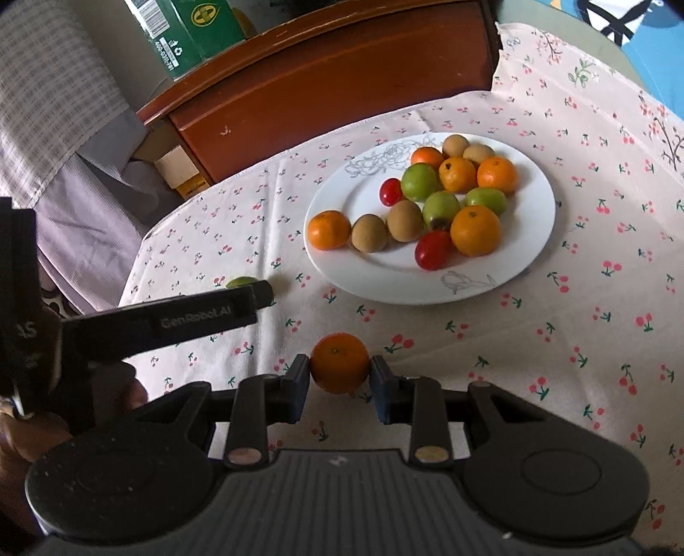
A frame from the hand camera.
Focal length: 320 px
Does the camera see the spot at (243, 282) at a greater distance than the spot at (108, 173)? No
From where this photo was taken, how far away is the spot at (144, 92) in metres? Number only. 0.607
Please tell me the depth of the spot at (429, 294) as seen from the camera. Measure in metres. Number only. 0.184
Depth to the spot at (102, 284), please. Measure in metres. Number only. 0.544
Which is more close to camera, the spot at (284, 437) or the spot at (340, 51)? spot at (284, 437)
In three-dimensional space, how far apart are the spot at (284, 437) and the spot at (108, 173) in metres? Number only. 0.568
